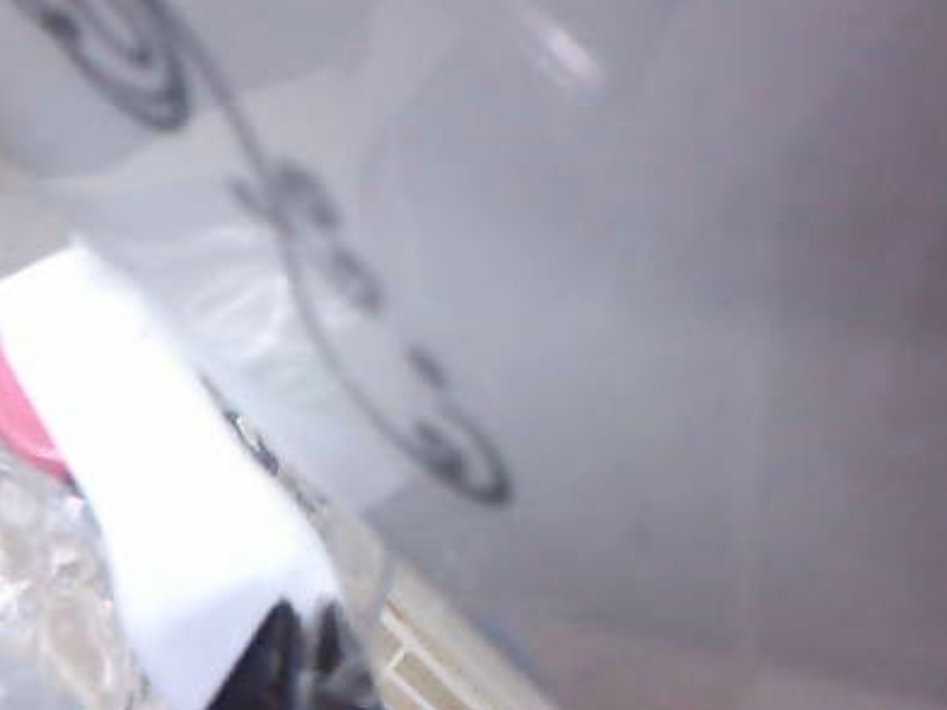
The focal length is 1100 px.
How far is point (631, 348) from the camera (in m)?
0.046
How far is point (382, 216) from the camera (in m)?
0.052
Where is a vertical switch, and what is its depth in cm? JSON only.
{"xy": [131, 457], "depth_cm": 9.6}
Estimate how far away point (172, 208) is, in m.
0.073
